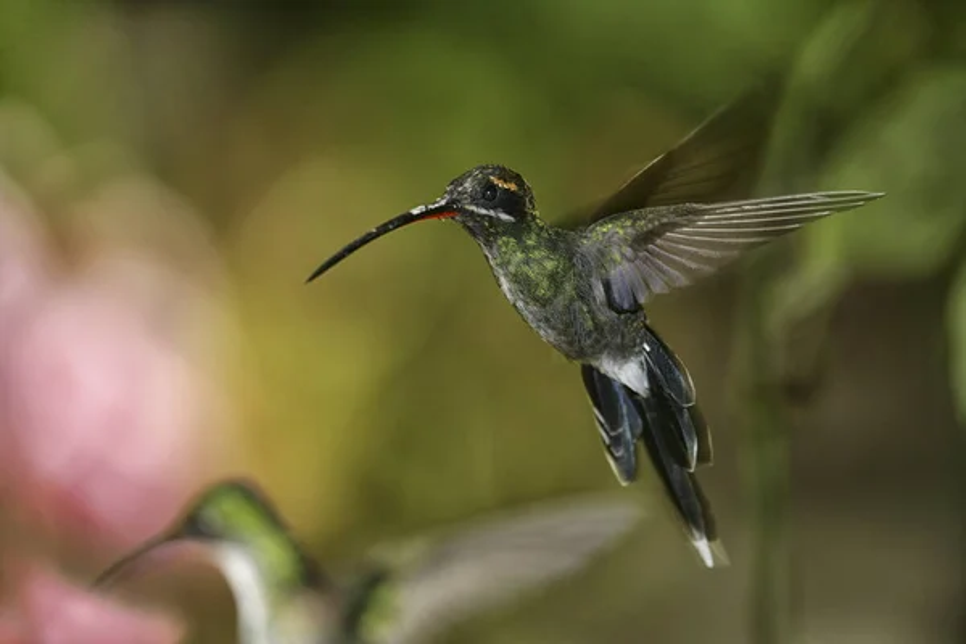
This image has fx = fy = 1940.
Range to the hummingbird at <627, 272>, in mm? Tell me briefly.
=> Its depth is about 452 mm.
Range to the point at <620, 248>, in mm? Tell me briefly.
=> Its depth is about 454 mm.
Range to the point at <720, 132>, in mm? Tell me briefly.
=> Its depth is about 461 mm.
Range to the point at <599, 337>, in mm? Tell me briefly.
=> Its depth is about 438 mm.
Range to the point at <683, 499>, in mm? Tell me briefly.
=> Its depth is about 470 mm.
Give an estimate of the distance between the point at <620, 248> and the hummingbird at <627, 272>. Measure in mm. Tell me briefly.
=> 6 mm or so.
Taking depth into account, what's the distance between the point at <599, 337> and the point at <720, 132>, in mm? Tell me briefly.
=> They're about 62 mm apart.
